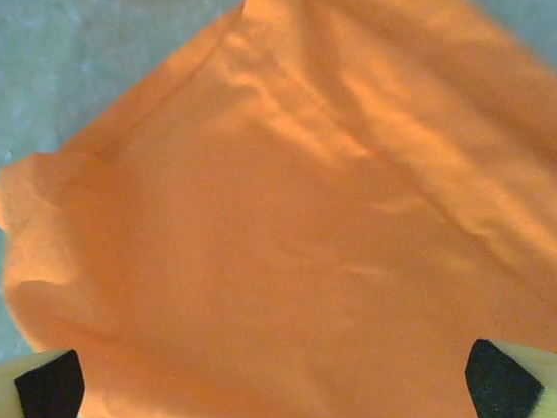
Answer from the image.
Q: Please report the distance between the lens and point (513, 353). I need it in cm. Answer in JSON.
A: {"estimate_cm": 8}
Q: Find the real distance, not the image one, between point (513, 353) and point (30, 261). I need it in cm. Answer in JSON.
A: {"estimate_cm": 23}
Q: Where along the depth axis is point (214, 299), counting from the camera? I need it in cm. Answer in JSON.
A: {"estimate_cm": 22}
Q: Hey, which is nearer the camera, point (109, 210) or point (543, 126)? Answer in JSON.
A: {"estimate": "point (543, 126)"}
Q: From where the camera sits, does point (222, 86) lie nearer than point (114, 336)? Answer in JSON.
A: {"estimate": false}
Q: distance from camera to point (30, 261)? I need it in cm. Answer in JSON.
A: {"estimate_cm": 22}
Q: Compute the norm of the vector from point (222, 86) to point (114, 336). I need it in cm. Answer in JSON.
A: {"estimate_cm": 17}
